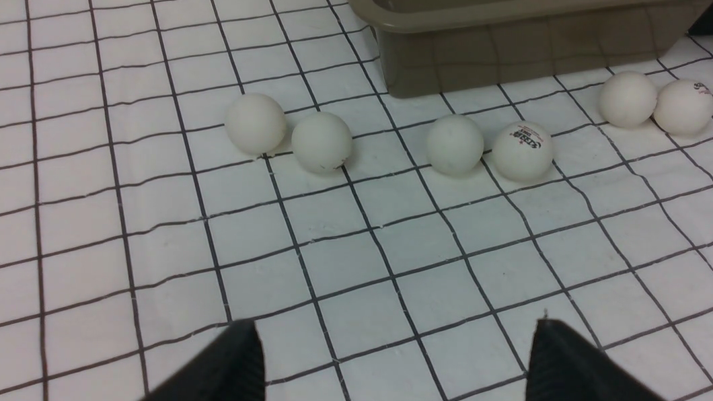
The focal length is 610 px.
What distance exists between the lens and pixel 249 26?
0.517 meters

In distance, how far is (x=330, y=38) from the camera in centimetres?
51.2

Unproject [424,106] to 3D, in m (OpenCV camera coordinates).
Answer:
(0.052, -0.072, 0.463)

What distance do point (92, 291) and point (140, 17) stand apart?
0.262m

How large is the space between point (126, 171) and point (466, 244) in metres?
0.229

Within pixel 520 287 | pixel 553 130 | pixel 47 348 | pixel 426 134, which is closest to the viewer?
pixel 47 348

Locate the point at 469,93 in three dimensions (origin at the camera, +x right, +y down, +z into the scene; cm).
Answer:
(8.9, -8.4, 47.5)

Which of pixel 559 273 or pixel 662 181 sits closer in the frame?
pixel 559 273

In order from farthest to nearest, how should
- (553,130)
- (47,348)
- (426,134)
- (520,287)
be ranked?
(553,130) → (426,134) → (520,287) → (47,348)

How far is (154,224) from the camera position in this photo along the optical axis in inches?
15.17

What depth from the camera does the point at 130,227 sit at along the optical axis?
1.258 feet

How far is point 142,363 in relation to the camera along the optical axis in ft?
1.077

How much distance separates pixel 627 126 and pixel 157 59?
1.199ft

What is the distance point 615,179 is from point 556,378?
14.19 inches

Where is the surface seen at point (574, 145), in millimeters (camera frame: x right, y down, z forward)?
(161, -41, 445)

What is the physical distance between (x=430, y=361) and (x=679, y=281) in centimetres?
17.0

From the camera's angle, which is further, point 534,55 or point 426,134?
point 534,55

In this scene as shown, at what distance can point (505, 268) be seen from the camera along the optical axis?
374mm

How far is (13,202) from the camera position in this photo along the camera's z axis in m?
0.392

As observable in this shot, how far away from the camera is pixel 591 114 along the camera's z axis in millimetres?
467

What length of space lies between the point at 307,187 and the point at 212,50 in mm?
163

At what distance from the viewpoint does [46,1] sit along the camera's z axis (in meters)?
0.524

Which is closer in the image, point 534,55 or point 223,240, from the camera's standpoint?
point 223,240
